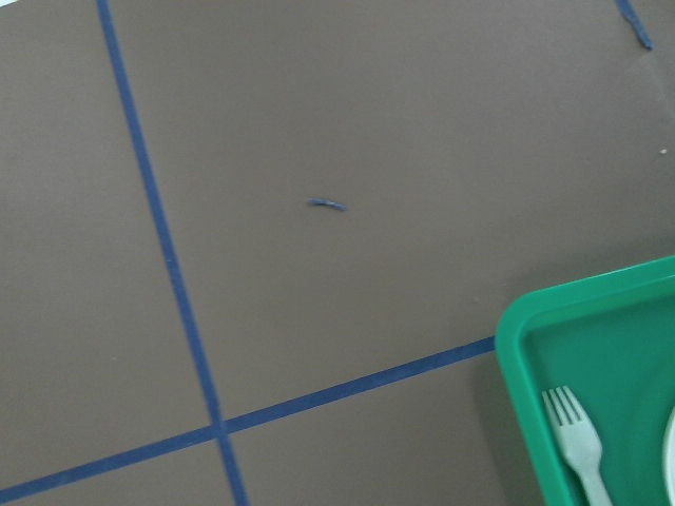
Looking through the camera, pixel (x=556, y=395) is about 12.8 in away.
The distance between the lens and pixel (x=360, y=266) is 14.0 in.
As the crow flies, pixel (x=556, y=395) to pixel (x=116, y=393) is 11.9 in.
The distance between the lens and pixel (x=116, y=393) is 13.7 in.
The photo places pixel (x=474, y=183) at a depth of 14.3 in.
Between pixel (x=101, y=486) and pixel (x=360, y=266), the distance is 9.2 in.
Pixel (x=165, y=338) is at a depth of 13.9 in.
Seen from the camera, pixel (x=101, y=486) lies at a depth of 13.2 in.
